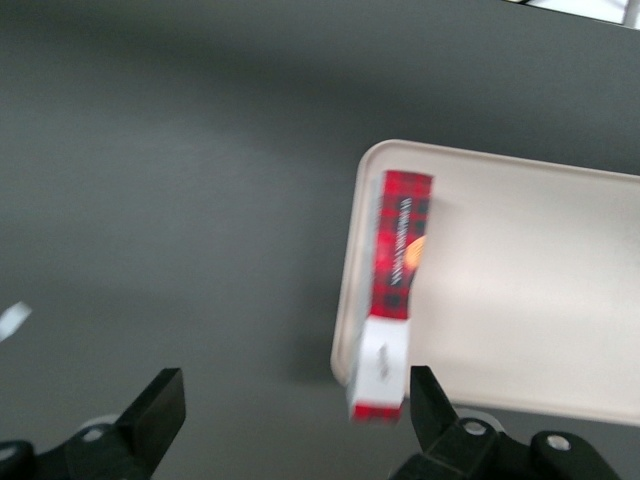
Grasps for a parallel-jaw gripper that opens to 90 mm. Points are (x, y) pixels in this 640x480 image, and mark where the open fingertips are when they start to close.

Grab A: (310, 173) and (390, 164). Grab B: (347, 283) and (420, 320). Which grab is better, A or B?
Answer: B

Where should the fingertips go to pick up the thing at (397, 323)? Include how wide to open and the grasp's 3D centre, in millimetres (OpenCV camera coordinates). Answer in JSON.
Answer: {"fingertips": [[355, 287], [414, 295]], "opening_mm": 59, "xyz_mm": [62, 45, 383]}

